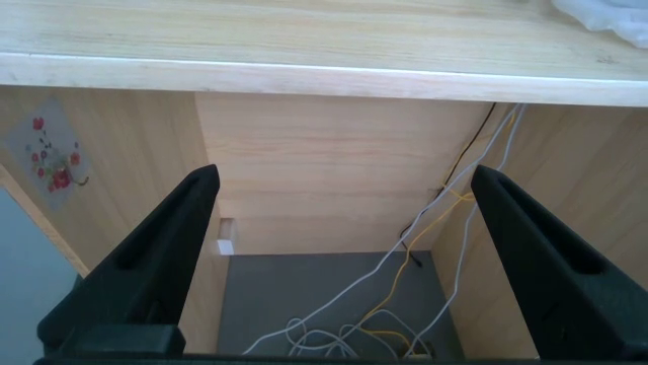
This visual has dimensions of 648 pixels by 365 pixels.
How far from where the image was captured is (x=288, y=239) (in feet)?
3.46

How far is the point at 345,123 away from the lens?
0.74 meters

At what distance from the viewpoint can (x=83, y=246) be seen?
1.170 feet

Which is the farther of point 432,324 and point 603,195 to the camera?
point 432,324

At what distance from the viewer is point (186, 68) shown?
195 millimetres

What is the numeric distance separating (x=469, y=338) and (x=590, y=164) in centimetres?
61.5

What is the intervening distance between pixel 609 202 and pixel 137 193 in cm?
73.6

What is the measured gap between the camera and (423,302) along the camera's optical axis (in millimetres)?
1069

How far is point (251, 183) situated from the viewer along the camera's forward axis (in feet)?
2.79

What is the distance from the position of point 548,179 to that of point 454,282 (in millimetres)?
478

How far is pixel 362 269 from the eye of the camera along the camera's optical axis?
3.641 ft

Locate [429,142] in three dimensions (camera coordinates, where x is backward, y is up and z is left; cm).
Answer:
(-81.8, 12.7, -25.9)

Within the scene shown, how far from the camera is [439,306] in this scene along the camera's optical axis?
1.07 m

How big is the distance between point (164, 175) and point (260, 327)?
61.9cm

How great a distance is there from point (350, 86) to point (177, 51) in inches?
4.22

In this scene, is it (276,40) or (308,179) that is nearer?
(276,40)

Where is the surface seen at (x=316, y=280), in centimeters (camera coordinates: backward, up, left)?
(-107.2, -27.2, 2.3)

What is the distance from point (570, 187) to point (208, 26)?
682mm

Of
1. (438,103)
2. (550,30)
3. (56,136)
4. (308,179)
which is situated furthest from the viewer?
(308,179)

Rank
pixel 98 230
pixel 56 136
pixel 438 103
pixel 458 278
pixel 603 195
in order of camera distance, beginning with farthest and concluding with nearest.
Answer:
pixel 458 278
pixel 438 103
pixel 603 195
pixel 98 230
pixel 56 136

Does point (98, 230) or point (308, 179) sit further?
point (308, 179)

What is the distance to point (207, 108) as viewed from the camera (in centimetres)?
67.6

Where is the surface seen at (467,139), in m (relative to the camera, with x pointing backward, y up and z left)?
(-0.826, 0.137, -0.355)
